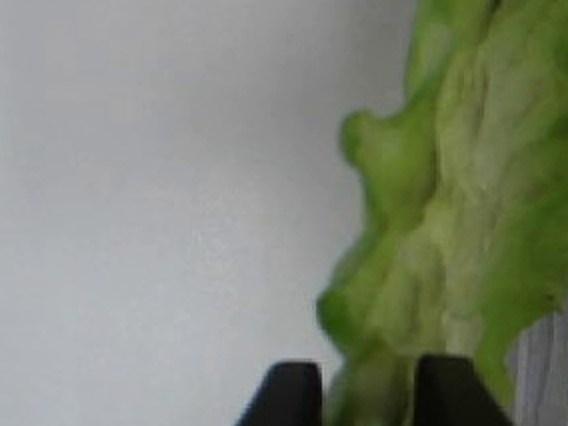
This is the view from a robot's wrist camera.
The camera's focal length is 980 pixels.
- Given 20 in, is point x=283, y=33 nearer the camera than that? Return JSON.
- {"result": true}
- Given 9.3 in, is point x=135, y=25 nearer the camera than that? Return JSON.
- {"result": true}
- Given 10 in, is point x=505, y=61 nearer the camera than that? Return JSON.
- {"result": true}
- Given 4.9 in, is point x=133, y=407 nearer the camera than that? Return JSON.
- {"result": false}
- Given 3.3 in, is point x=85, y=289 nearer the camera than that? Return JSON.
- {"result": false}
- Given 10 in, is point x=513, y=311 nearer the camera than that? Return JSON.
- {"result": true}
